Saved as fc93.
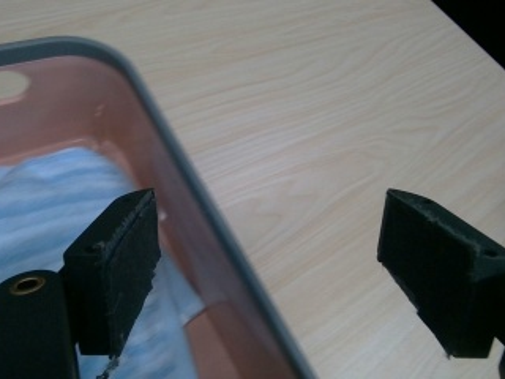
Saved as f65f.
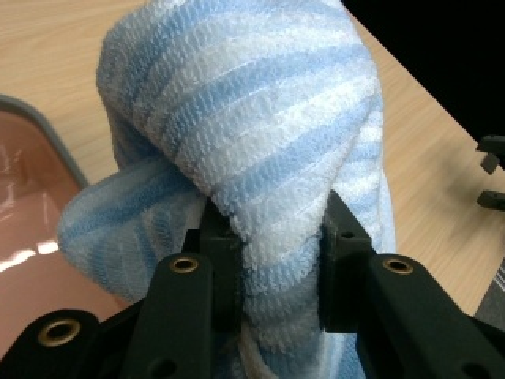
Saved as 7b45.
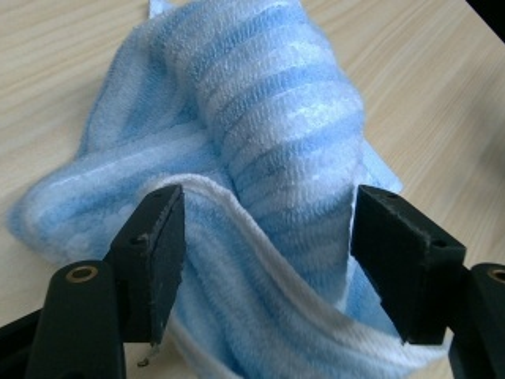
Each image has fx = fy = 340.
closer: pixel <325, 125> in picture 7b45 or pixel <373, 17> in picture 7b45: pixel <325, 125> in picture 7b45
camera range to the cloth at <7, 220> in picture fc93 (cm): 20
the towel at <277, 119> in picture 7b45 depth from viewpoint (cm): 10
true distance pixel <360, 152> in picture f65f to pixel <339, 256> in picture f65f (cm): 5
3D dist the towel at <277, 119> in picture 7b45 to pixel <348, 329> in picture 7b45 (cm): 6
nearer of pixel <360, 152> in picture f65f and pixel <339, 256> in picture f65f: pixel <339, 256> in picture f65f
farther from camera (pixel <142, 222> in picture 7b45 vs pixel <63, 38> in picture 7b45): pixel <63, 38> in picture 7b45
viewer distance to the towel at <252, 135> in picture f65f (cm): 8
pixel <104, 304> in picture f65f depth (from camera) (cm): 25
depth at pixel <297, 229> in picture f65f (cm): 8
